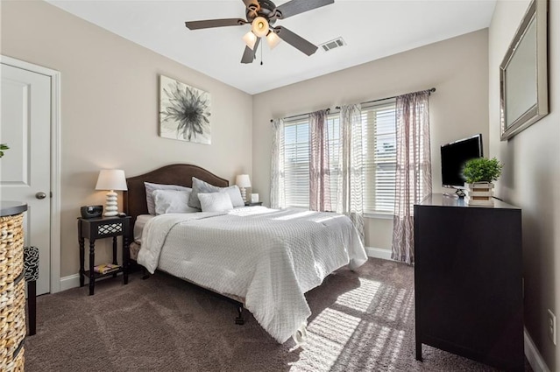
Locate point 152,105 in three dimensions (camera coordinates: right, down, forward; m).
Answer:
(-1.76, -1.11, 3.50)

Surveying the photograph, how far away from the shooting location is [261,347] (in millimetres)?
1701

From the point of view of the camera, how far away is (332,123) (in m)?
4.19

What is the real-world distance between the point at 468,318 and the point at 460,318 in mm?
38

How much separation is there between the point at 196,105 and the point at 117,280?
2.68m

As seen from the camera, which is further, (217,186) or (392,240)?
(217,186)

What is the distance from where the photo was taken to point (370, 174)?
384cm

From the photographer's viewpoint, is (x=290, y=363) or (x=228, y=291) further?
(x=228, y=291)

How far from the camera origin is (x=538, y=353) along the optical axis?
148cm

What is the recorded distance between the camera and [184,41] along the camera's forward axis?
3.29 m

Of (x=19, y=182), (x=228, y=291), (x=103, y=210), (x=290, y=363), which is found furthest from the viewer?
(x=103, y=210)

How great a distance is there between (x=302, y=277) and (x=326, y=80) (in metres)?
3.43

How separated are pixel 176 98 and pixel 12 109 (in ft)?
5.87

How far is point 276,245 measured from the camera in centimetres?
184

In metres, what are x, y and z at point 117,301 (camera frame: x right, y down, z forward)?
(-1.52, 1.08, 2.39)

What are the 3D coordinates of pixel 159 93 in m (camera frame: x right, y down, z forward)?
(-1.70, -1.30, 3.56)

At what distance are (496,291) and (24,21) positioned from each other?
4.36 meters

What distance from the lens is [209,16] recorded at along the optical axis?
9.23ft

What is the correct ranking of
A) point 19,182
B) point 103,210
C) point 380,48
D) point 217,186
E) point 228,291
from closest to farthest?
point 228,291 → point 19,182 → point 103,210 → point 380,48 → point 217,186

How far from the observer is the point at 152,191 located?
326 cm

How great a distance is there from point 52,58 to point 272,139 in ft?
10.5

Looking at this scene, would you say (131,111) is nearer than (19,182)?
No

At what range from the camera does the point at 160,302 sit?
2.36m
